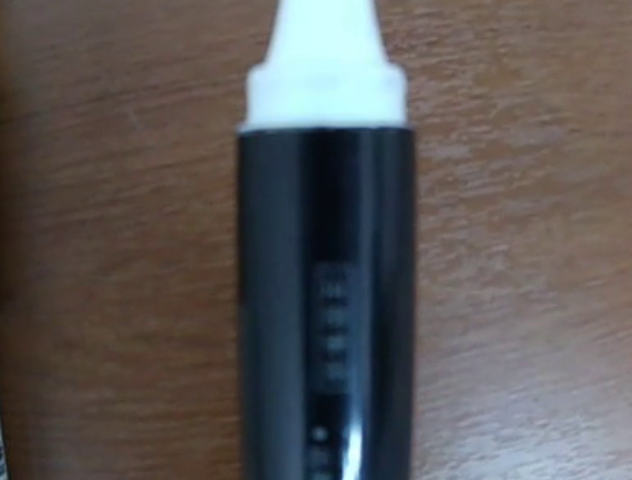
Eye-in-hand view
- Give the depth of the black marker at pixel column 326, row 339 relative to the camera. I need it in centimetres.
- 5 centimetres
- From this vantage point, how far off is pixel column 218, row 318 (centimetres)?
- 12 centimetres
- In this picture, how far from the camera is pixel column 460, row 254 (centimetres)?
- 12 centimetres
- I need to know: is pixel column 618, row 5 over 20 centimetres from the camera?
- no
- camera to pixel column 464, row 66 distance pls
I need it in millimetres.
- 121 millimetres
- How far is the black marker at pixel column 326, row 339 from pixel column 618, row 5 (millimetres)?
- 107 millimetres
